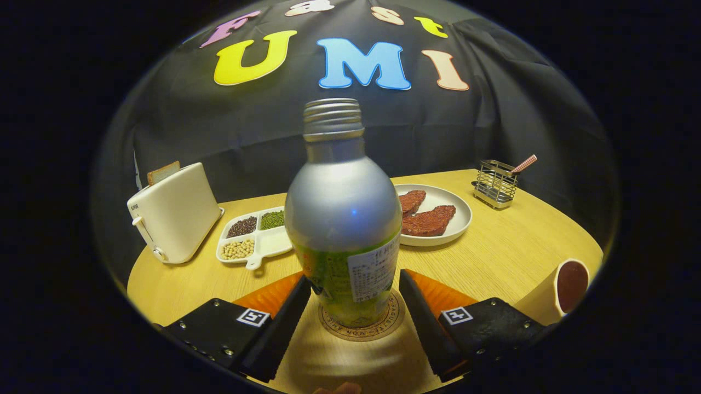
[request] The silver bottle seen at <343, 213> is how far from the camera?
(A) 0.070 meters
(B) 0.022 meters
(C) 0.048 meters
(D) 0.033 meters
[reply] (A)
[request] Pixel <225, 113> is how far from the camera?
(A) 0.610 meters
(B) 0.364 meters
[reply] (B)
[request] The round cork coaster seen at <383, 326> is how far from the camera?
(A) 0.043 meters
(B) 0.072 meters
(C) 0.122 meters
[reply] (C)
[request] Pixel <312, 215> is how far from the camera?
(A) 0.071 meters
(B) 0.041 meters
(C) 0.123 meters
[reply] (A)
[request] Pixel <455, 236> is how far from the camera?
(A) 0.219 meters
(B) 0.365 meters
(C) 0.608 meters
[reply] (A)
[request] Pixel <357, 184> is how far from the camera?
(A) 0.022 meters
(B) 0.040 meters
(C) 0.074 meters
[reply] (C)
